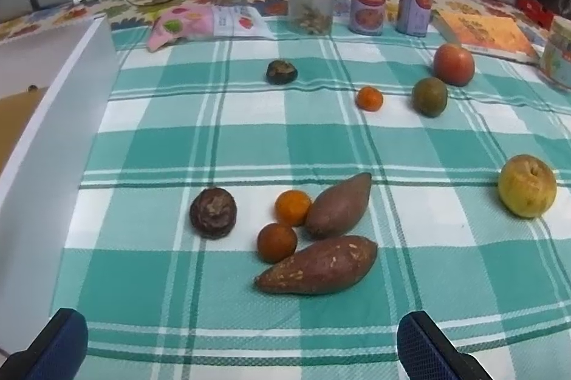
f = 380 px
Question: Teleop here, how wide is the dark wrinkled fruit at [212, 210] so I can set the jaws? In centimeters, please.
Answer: About 4.0cm.

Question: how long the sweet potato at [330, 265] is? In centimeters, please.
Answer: About 9.0cm.

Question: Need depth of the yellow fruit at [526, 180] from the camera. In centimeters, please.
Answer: About 28.1cm.

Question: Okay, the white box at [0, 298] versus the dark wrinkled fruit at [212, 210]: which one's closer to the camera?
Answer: The white box.

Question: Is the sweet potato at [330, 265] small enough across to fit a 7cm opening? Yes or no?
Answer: Yes.

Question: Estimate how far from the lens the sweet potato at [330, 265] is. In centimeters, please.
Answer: About 25.4cm.

